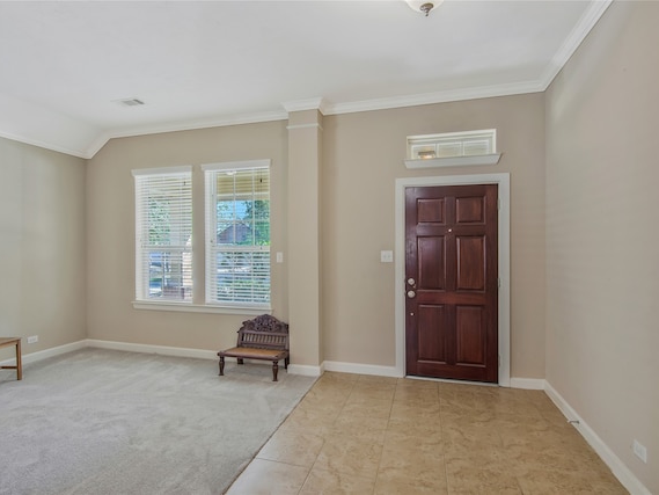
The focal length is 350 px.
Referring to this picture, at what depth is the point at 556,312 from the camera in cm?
310

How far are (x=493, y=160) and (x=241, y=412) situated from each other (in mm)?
3269

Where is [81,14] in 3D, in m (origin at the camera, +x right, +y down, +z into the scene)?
(-1.66, -1.56, 2.32)

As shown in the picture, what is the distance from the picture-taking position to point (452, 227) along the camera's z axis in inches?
140

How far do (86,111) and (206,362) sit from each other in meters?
3.27

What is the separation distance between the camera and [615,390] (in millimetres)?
2149

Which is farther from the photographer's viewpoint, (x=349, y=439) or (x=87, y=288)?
(x=87, y=288)

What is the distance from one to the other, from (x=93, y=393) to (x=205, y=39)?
329 centimetres

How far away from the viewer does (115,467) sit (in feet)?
7.16

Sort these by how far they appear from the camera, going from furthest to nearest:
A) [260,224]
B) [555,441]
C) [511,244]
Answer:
[260,224] → [511,244] → [555,441]

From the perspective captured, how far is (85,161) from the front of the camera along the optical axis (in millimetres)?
4892

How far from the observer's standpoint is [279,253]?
4134mm

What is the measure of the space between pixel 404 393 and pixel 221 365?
6.33 feet

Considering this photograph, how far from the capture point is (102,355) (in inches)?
177

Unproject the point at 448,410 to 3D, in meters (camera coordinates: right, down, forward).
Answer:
(1.00, 1.37, 2.97)

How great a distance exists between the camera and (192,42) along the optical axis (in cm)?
267

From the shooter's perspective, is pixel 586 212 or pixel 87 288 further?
pixel 87 288

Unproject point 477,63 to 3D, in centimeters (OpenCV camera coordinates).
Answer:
(127, -158, 304)

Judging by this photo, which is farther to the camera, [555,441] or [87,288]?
[87,288]

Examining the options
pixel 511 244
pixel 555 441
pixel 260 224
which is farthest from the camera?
pixel 260 224

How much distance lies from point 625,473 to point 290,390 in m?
2.48

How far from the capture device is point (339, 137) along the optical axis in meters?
3.89

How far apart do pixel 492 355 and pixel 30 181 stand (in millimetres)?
5629
